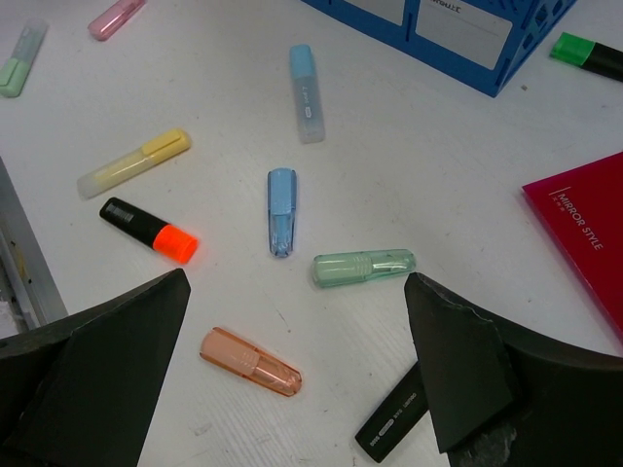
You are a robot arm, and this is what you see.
Q1. If the black pen at (394, 423) is nudged a bit to the left in the camera view, does the horizontal gap between it and the orange highlighter at (250, 362) shrink?
Options: yes | no
A1. yes

Q2. If the wrist camera were aimed at the black pen at (394, 423), which way should it pan to aim at the orange highlighter at (250, 362), left or right?
Options: right | left
A2. left

